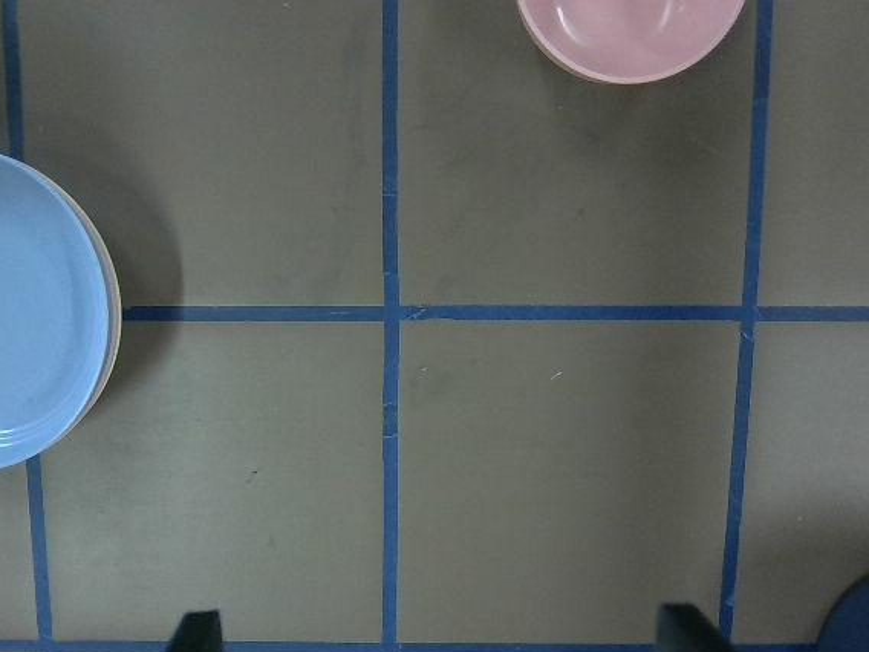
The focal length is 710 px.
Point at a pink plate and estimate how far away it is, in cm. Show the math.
Location: (621, 42)
Edge pixels: (536, 42), (718, 42)
Size in pixels = 718 - 536 = 182 px
Real size ~ 10.3 cm
Depth = focal length * real size / size in pixels = 710 * 10.3 / 182 = 40.2 cm
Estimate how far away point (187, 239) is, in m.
0.468
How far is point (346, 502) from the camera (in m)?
0.490
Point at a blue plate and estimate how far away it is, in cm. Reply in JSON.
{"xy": [0, 299], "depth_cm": 46.7}
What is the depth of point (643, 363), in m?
0.477
